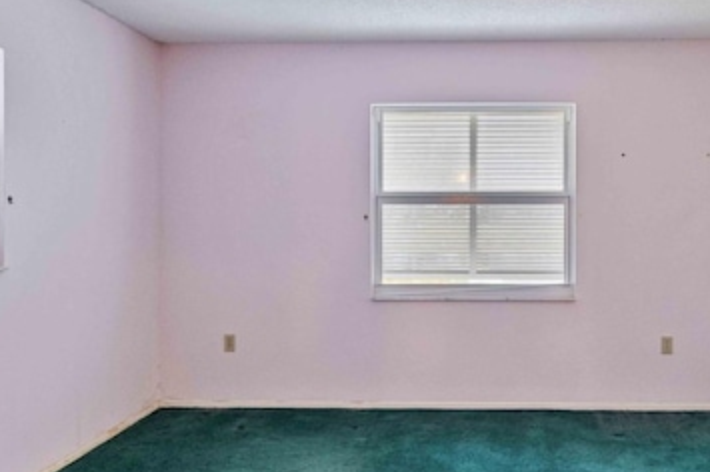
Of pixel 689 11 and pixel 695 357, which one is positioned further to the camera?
pixel 695 357

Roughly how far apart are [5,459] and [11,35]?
1.81 metres

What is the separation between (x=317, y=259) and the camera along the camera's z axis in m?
3.82

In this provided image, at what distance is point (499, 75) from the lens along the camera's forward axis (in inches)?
140

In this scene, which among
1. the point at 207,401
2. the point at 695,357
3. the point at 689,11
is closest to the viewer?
the point at 689,11

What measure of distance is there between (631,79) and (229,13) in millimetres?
2380

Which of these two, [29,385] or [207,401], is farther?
[207,401]

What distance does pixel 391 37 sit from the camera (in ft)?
11.6

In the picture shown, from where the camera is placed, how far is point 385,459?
2974 mm

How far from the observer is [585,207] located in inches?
136

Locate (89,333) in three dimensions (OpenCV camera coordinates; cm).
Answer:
(-134, 50, 335)

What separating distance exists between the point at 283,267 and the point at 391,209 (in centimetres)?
78

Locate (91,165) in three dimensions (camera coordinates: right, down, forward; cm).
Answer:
(-135, -38, 336)

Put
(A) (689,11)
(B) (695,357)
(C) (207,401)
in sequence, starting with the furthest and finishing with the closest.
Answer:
(C) (207,401), (B) (695,357), (A) (689,11)

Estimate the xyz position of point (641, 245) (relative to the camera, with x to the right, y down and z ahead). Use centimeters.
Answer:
(180, 6, 341)

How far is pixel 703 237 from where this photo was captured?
10.9 feet

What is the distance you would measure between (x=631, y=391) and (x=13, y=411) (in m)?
3.23

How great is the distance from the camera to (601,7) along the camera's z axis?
2.80 m

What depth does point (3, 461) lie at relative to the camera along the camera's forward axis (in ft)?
9.12

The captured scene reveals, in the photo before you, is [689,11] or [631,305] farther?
[631,305]

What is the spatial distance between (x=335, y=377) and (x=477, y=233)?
1.29 m

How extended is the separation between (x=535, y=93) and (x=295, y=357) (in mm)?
2262

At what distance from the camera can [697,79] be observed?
330cm
